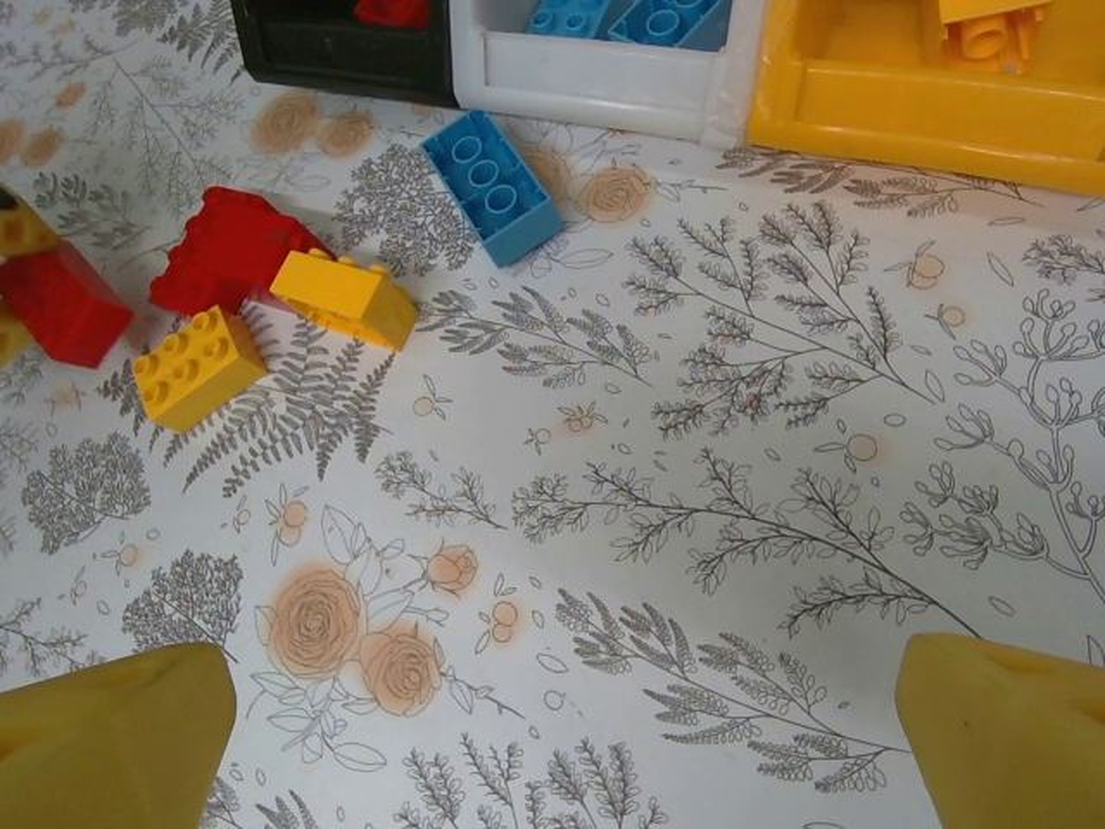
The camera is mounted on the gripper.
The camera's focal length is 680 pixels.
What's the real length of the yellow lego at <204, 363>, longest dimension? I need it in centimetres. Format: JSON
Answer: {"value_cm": 5.1}
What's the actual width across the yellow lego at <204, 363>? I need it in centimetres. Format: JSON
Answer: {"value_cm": 3.6}
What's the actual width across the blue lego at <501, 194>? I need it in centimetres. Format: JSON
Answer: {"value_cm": 3.0}
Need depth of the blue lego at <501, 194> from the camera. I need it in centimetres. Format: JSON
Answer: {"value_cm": 26.7}
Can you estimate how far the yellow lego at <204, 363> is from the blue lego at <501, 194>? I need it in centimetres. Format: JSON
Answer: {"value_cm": 14.3}
